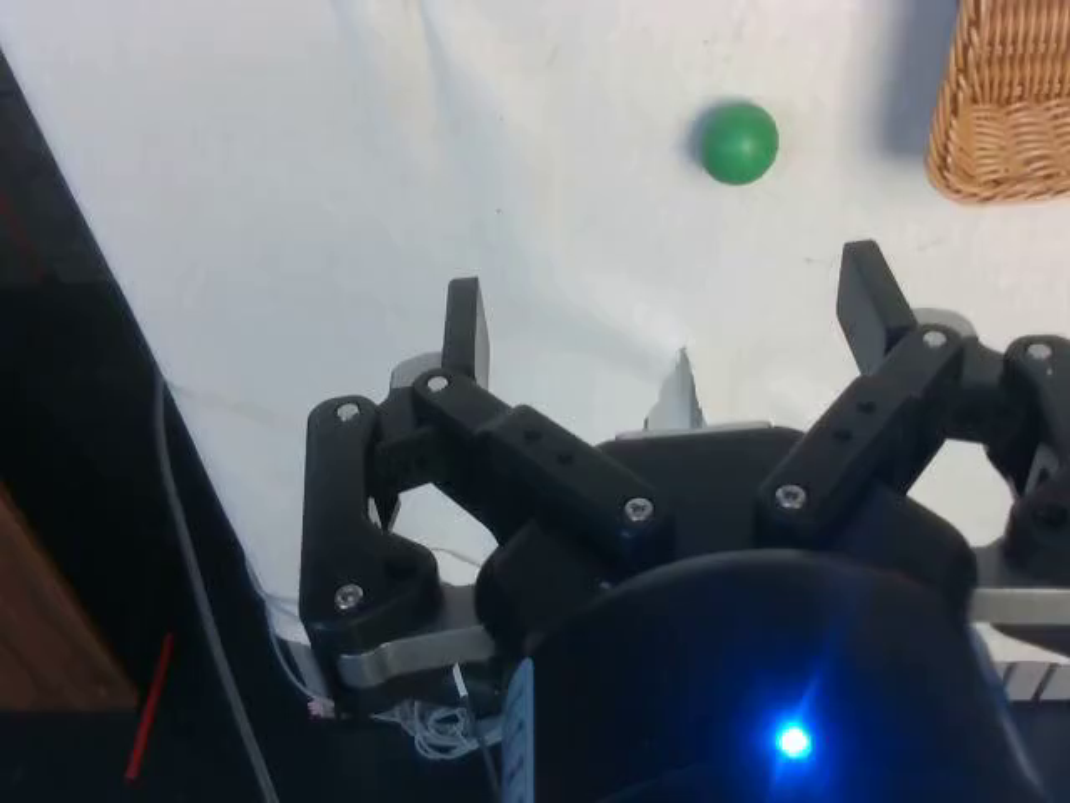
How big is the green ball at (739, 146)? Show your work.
Actual size: about 4.2 cm
Edge pixels: (739, 102), (739, 183)
Size in pixels = 183 - 102 = 81 px
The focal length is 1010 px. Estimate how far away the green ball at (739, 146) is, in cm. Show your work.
Distance from the camera = focal length * actual size / size in pixels = 1010 * 4.2 / 81 = 52.4 cm
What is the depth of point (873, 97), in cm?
56.8
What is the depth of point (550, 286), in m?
0.666
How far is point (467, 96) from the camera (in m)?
0.569
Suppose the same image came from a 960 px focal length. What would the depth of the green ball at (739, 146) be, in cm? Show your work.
Distance from the camera = focal length * actual size / size in pixels = 960 * 4.2 / 81 = 49.8 cm
